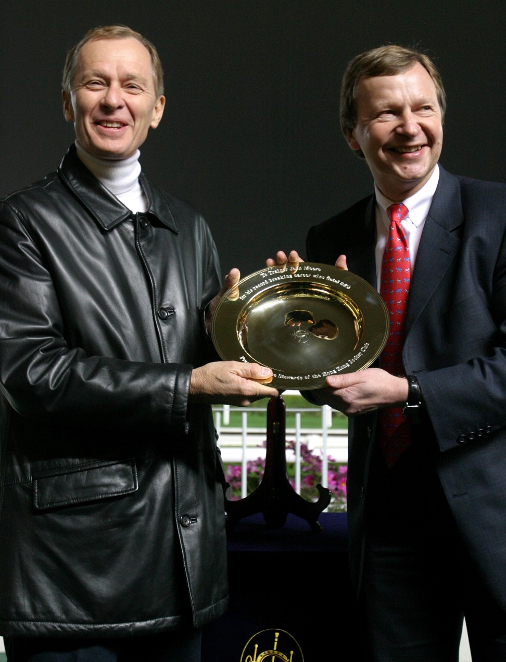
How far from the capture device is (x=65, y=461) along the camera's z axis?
1.48 m

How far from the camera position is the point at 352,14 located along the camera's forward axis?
16.5 ft

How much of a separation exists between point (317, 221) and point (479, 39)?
5.27 feet

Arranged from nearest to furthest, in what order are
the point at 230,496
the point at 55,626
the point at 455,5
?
the point at 55,626, the point at 230,496, the point at 455,5

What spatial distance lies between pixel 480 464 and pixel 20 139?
14.3 ft

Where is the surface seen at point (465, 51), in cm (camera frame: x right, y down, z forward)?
(141, -186, 500)

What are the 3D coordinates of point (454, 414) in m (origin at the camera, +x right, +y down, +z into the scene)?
(0.42, 0.18, 1.58)

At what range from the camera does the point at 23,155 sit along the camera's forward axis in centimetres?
511

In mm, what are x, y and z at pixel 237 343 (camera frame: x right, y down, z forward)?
(-34, 27, 1601)

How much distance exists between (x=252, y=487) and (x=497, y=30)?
349cm

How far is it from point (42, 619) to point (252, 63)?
4518 millimetres

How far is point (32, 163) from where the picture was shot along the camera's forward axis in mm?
5117

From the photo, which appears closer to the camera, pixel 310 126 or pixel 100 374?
pixel 100 374

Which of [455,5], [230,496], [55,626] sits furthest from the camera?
[455,5]

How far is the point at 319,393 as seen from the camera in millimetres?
1680

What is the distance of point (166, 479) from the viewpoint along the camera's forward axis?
1533mm

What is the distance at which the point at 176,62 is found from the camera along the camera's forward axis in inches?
203

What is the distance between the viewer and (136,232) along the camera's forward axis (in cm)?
161

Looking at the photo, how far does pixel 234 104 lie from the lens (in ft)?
17.4

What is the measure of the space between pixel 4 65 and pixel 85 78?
390 cm

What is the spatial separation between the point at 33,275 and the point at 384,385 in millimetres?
751

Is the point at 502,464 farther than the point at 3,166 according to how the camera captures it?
No

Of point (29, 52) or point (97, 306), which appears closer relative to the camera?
point (97, 306)
